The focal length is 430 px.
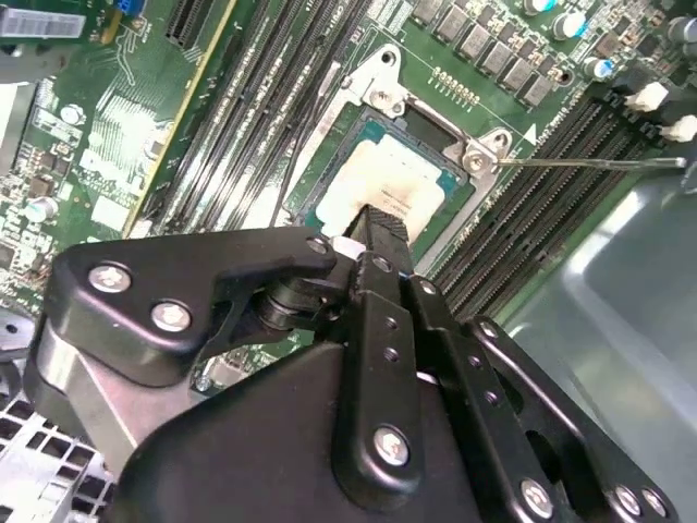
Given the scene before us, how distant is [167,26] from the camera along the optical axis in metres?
0.148

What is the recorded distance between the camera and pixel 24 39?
0.113 meters

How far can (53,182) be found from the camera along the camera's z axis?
18.2 centimetres

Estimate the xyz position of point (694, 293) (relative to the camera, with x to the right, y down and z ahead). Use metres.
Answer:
(0.121, 0.012, 0.148)

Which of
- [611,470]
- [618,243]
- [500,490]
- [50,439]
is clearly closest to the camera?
[500,490]

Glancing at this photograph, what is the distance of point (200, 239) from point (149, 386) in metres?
0.036

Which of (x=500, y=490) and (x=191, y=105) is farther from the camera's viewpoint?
(x=191, y=105)

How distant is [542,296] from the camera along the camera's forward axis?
20.6 centimetres

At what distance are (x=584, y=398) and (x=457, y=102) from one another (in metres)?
0.124

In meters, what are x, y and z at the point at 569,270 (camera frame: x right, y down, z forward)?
(0.104, 0.006, 0.201)

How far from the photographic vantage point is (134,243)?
0.082 m

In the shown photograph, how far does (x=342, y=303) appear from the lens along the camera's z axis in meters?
0.117

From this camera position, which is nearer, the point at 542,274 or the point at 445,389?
the point at 445,389

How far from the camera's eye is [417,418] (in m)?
0.073

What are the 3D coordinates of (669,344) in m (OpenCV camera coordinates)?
(0.110, 0.030, 0.146)

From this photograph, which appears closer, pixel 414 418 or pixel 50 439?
pixel 414 418

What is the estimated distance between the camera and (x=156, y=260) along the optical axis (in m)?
0.081

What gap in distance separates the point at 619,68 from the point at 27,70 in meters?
0.205

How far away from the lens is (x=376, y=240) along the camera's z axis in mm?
147

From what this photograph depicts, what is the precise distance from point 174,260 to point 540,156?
156 millimetres

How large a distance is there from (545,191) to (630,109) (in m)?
0.042

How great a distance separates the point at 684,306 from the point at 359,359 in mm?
134

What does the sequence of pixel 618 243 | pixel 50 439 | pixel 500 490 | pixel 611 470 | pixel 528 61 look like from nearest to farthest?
pixel 500 490 < pixel 611 470 < pixel 528 61 < pixel 618 243 < pixel 50 439
